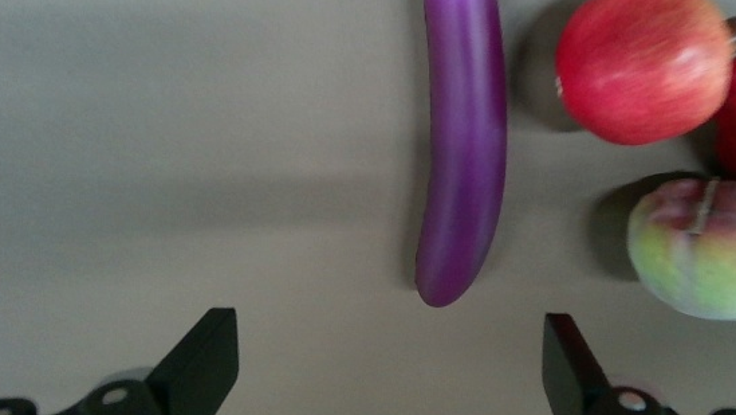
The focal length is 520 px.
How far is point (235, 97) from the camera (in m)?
0.282
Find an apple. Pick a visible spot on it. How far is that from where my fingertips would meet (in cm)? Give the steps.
Where the fingertips would meet: pixel (391, 342), depth: about 16.4 cm
Apple: pixel (709, 241), depth: about 26.6 cm
Ahead = object depth - fingertip depth = 26.6 - 16.4 = 10.2 cm
Right of the fingertips: about 15.8 cm
Down from the fingertips: about -1.3 cm
Distance = sqrt(ahead^2 + right^2 + down^2) = sqrt(10.2^2 + 15.8^2 + (-1.3)^2) = 18.9 cm
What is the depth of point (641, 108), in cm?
22.9
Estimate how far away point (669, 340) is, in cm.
35.7
